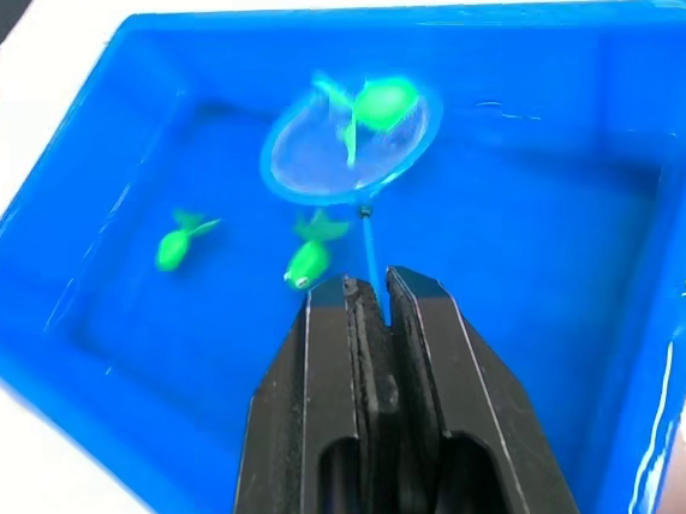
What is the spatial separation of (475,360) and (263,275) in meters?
0.186

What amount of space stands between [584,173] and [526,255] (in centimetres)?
4.3

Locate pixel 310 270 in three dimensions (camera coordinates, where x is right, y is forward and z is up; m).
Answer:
(-0.015, 0.214, -0.006)

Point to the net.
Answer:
(349, 141)

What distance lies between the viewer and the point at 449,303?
7.3cm

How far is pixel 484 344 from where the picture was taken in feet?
0.218

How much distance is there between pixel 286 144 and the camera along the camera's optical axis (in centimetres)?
19.2

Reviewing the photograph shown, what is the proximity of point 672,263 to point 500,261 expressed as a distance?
75 mm

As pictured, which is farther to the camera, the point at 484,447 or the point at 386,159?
the point at 386,159

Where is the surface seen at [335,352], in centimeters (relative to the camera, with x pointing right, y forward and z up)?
(-0.1, 6.5, -1.3)

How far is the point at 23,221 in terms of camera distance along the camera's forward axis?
0.839 feet

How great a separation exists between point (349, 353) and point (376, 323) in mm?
11

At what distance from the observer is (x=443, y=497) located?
0.191 feet

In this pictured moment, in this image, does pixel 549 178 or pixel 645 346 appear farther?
pixel 549 178

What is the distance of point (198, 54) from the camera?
0.903 ft

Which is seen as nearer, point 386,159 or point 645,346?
point 645,346

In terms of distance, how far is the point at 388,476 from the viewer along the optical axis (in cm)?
6.1

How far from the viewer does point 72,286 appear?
277mm
